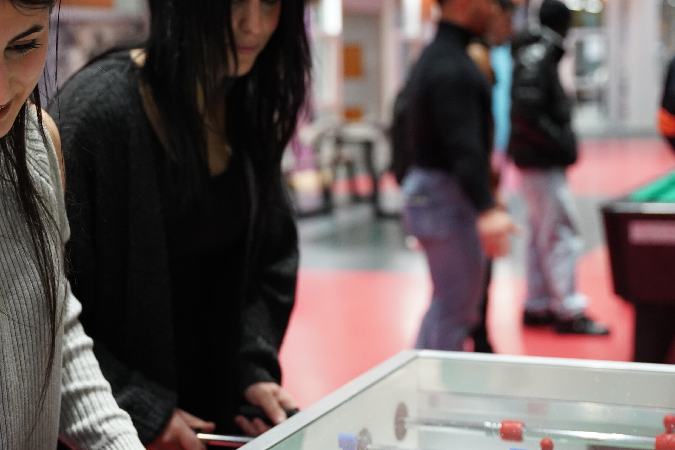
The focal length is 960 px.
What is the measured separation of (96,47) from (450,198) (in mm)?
2013

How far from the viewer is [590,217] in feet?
30.0

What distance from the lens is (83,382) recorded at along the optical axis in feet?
4.42

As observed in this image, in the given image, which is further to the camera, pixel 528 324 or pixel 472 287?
pixel 528 324

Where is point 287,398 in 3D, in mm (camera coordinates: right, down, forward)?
(-95, 327, 1808)

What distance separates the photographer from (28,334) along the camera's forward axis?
1171 mm

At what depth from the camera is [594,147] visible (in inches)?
685

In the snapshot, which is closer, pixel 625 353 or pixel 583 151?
pixel 625 353

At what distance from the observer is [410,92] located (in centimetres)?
379

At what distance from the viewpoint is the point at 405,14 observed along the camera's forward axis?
52.0 feet

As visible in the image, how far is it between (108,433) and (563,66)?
48.8 ft

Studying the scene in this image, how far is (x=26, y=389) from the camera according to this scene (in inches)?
46.3

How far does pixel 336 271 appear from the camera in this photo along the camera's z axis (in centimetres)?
705

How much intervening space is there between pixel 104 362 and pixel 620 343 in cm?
398

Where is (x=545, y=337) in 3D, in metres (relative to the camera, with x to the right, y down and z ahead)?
(1.09, 0.59, 5.17)

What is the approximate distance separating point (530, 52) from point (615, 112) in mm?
17074

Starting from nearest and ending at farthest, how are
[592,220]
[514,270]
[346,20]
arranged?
[514,270]
[592,220]
[346,20]

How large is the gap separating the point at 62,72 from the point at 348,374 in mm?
1951

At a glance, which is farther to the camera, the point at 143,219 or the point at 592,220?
the point at 592,220

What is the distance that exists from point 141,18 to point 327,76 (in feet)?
35.2

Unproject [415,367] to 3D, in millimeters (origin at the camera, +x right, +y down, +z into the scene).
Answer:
(134, 248, 1689)

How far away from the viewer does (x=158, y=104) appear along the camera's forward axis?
5.45 ft

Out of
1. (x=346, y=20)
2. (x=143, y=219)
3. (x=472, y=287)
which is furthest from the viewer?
(x=346, y=20)
